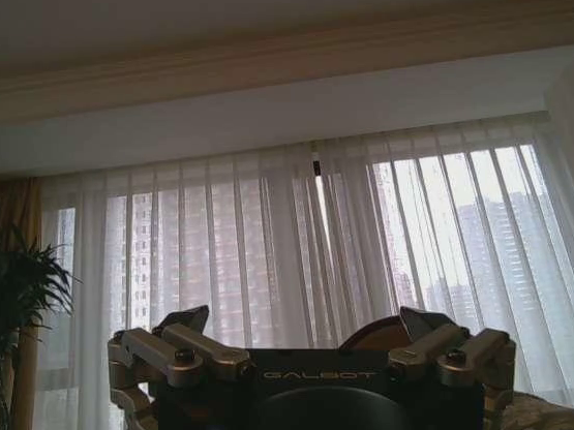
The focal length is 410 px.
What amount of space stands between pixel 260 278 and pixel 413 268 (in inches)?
38.66

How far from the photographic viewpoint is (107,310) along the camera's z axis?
2.612m

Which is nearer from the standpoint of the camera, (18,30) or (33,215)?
(18,30)

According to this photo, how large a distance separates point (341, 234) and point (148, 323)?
1.357 meters

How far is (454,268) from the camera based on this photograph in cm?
255.3

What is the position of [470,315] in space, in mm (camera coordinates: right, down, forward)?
(1119, 617, 2449)

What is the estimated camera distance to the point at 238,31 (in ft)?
6.506

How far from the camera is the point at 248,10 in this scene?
1.862 meters

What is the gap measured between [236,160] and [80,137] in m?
1.009

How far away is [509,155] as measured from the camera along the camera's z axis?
9.078 ft

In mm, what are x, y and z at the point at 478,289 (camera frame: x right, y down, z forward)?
(1188, 466, 2492)

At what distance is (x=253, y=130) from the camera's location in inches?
97.66

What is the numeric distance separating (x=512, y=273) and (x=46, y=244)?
3075mm

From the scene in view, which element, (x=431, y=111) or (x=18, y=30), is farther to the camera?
(x=431, y=111)

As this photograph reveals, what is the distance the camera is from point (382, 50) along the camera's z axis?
201.3cm

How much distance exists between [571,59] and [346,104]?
45.17 inches

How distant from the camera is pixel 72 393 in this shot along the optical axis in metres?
2.471

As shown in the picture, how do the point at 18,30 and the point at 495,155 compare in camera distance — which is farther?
the point at 495,155

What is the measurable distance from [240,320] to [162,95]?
4.596ft

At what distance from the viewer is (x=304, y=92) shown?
2124 millimetres

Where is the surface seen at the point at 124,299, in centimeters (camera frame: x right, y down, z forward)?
(-106.0, 55.1, 262.2)
